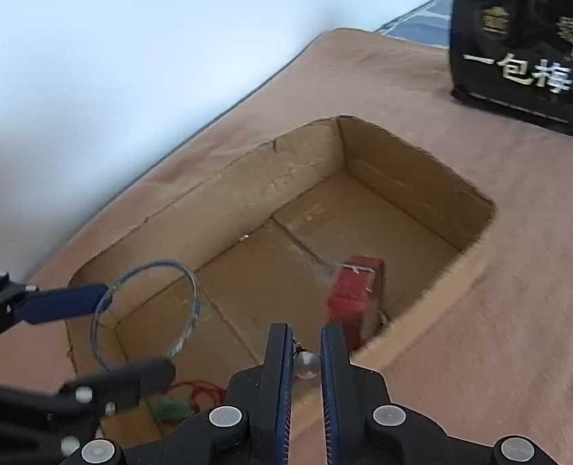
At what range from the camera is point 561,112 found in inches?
13.07

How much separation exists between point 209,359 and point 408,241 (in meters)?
0.165

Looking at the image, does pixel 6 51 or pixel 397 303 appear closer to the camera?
pixel 397 303

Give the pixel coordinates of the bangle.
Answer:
[146,312]

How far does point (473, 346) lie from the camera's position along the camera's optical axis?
0.235 metres

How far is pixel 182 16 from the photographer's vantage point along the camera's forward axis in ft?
1.374

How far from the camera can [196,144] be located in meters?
0.461

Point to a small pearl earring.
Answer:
[307, 363]

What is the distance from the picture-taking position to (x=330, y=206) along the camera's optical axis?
338 millimetres

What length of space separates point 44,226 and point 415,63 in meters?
0.486

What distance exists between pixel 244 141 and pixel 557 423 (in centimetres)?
39.3

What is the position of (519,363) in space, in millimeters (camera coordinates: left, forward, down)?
(-142, 217, 81)

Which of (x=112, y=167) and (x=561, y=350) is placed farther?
(x=112, y=167)

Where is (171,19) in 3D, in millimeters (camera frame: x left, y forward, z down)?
(132, 411, -238)

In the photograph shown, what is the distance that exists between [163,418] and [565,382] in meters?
0.256

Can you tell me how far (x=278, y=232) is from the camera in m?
0.333

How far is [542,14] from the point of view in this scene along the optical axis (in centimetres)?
29.6

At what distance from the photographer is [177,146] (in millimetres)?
488
